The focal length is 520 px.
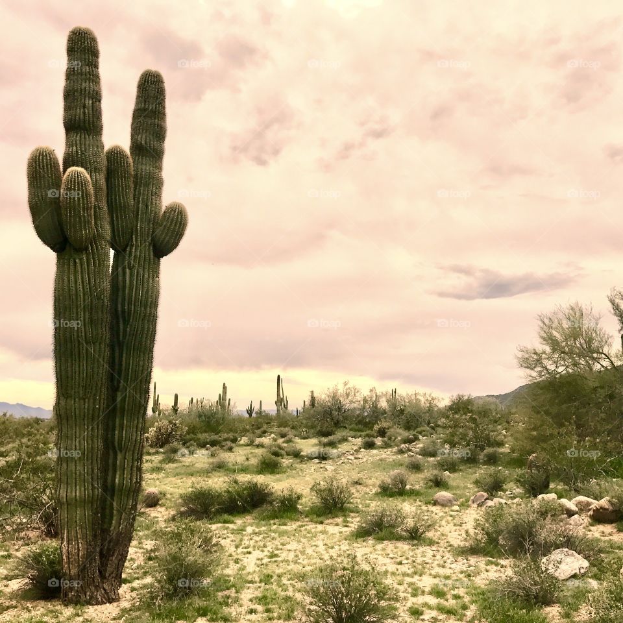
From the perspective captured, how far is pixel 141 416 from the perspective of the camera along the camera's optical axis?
8250 millimetres

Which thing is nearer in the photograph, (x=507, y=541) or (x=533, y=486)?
(x=507, y=541)

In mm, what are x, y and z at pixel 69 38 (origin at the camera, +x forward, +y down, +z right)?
(8555, -4471, -3972)

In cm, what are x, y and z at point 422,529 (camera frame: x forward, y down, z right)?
(1145, 479, 243)

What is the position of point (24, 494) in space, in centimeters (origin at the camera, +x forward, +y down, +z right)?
(1182, 414, -650)

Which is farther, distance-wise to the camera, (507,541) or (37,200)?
(507,541)

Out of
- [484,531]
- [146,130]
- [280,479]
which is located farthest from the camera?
[280,479]

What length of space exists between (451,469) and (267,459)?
729 cm

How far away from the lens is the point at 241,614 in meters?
7.44

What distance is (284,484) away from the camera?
17594 mm

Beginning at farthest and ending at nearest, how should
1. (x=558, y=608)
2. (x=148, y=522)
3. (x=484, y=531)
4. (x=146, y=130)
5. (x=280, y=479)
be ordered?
(x=280, y=479) → (x=148, y=522) → (x=484, y=531) → (x=146, y=130) → (x=558, y=608)

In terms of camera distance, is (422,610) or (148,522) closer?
(422,610)

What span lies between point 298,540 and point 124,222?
24.8ft

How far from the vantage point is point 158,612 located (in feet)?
24.1

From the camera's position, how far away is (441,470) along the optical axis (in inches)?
790

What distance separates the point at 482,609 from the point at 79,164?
8.88 meters

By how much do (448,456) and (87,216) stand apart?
18.5 m

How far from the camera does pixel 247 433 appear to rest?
3294 centimetres

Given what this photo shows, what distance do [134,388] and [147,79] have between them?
17.6ft

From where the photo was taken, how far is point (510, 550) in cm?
988

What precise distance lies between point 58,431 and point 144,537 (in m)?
5.15

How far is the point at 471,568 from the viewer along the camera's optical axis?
30.8 feet

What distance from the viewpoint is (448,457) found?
21.7m
